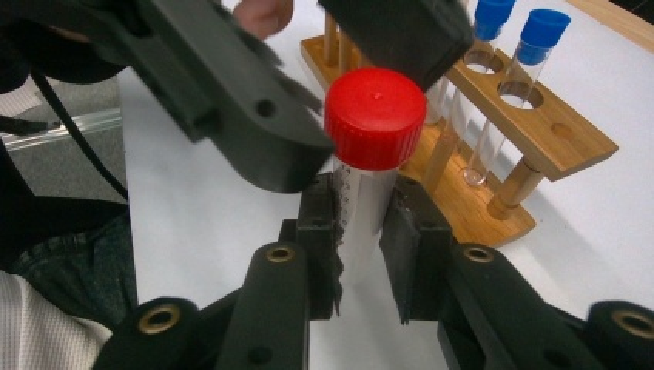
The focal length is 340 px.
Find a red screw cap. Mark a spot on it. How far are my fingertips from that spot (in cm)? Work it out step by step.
Where the fingertips would meet: at (353, 204), depth ≈ 11.2 cm
Red screw cap: at (375, 104), depth ≈ 5.6 cm
Forward = object depth - fingertip depth = 5.6 - 11.2 = -5.6 cm
Right of the fingertips ≈ -0.1 cm
Down from the fingertips ≈ -2.0 cm
Straight-line distance = √(forward² + right² + down²) = √((-5.6)² + (-0.1)² + (-2.0)²) = 5.9 cm
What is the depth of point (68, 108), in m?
1.194
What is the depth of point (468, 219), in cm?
20.7
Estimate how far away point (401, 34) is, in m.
0.081
